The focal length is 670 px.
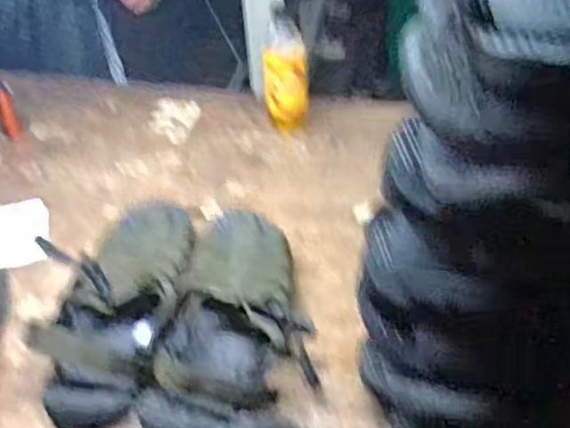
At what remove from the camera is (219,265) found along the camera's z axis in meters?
0.72

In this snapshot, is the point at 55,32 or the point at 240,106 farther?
the point at 55,32

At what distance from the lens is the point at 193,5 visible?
1.57 metres

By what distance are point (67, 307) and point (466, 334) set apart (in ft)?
1.24

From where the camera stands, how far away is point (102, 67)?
1.26 m

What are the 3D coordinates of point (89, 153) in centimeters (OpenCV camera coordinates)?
(-28.3, -8.7, 97.5)

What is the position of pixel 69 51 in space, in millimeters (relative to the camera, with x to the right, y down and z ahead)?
(-395, -299, 1235)

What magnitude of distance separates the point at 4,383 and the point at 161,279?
0.19 metres

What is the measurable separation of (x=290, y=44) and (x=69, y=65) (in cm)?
54.4

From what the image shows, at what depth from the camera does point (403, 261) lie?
54.0 centimetres

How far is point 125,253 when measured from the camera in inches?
29.03

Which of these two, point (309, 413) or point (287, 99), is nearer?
point (309, 413)

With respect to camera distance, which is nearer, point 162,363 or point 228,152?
point 162,363

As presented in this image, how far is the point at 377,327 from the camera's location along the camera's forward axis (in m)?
0.55

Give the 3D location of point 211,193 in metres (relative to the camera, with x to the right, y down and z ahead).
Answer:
(-0.095, -0.026, 0.865)

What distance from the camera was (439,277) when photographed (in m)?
0.54

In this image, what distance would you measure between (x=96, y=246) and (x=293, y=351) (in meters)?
0.30

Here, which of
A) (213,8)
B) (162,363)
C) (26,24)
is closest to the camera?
(162,363)

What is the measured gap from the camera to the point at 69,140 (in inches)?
39.55

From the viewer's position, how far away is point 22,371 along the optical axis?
67.2 centimetres

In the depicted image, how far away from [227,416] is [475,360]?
21.8cm

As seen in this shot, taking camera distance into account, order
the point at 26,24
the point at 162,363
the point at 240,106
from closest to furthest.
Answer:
the point at 162,363, the point at 240,106, the point at 26,24

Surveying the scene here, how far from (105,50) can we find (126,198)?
1.598 feet
